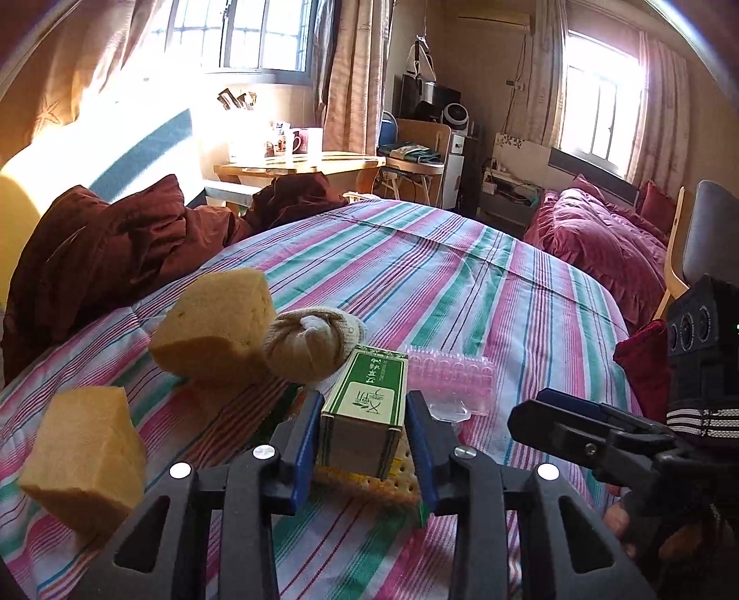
- What depth would a depth sensor at the camera report for the surface at [308, 523]? Round it.
- roughly 12 cm
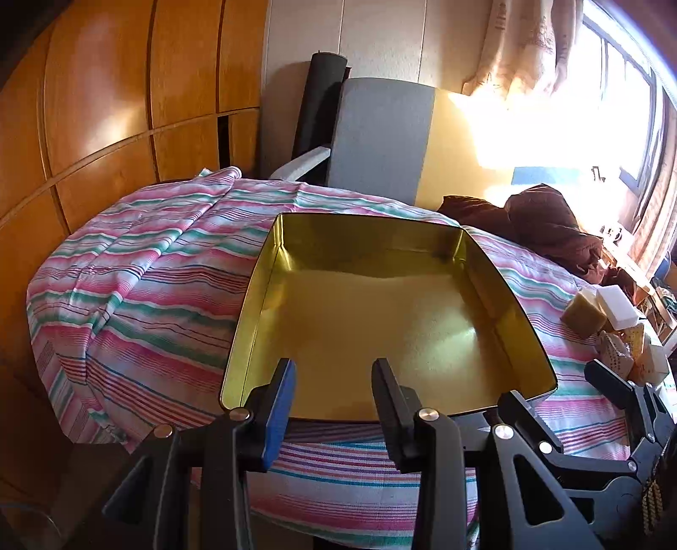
- What depth would a depth sensor at the camera report for the surface at [209, 101]? Round it.
- roughly 75 cm
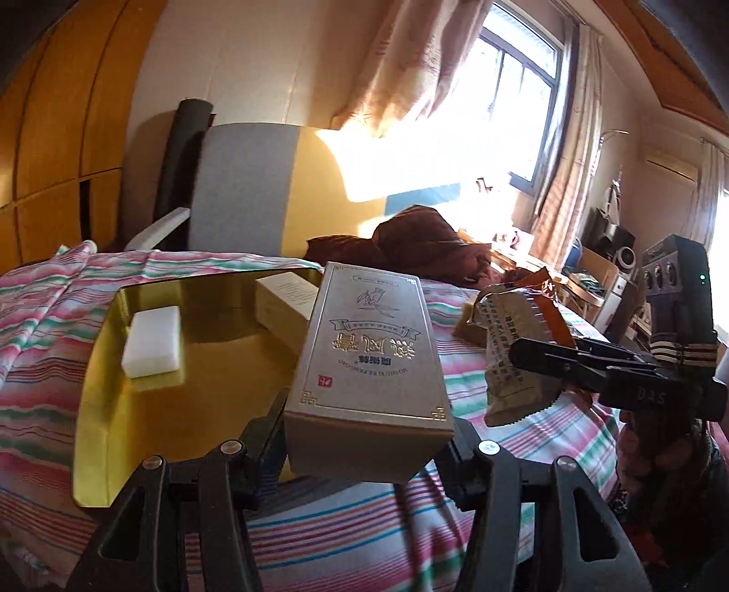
- What depth would a depth sensor at the camera report for the surface at [264, 126]? Round it.
- roughly 84 cm
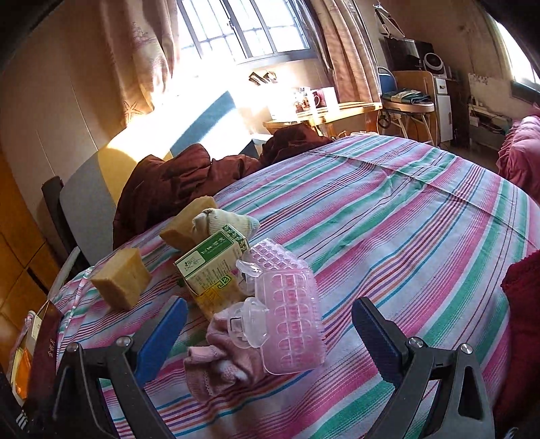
- What depth would a depth sensor at the camera report for the surface at [231, 96]? Round it.
- roughly 84 cm
